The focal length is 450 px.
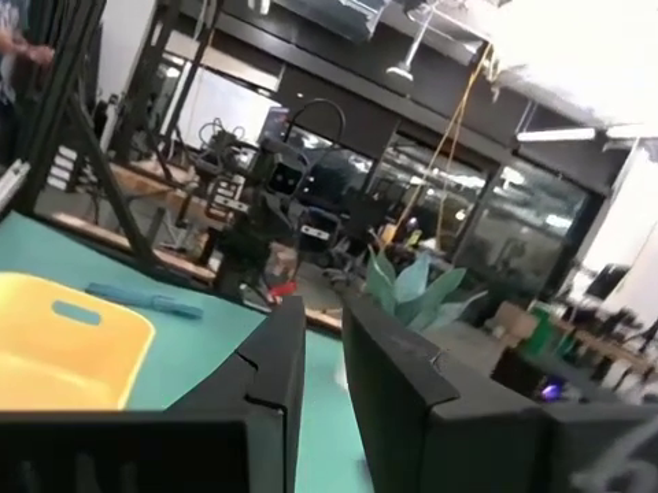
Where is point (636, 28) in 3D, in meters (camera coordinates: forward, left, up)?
(3.105, -2.035, 1.452)

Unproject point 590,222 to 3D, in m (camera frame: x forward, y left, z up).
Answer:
(4.959, -2.763, 0.257)

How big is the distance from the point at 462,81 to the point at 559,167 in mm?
1382

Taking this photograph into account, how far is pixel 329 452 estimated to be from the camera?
47.2 centimetres

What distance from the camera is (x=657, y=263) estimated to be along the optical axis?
3792mm

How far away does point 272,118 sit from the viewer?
13.559ft

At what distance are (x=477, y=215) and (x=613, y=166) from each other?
149.3cm

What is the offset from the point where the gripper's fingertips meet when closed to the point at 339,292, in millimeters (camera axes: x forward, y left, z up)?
(4335, -90, -433)

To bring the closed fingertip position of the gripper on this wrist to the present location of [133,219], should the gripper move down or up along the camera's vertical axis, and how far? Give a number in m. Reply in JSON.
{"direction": "up", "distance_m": 0.062}

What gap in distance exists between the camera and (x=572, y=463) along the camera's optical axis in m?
0.04

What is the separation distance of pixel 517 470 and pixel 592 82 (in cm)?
462.2

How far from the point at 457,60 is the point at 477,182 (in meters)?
1.22

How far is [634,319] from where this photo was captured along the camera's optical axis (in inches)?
134.99

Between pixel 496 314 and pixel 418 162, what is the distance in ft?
6.35

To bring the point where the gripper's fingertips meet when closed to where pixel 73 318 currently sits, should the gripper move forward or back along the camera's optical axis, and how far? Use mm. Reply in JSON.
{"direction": "forward", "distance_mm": 277}

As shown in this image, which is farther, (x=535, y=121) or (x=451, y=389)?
(x=535, y=121)

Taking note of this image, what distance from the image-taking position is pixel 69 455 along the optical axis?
1.33 inches

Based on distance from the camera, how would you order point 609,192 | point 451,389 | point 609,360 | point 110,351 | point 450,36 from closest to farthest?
point 451,389 < point 110,351 < point 609,360 < point 450,36 < point 609,192

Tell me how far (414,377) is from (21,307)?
1.359 feet

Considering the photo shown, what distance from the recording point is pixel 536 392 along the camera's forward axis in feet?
10.53

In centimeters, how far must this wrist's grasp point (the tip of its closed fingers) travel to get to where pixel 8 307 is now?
37.6

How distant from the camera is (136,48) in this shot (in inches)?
137.26

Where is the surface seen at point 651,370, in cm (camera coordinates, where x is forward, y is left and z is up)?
(281.6, -192.0, -74.0)

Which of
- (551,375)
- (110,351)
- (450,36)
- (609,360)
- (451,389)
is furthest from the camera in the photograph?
(450,36)

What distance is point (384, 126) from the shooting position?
4482 mm

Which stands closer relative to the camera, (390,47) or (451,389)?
(451,389)

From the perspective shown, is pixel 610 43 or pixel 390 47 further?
pixel 390 47
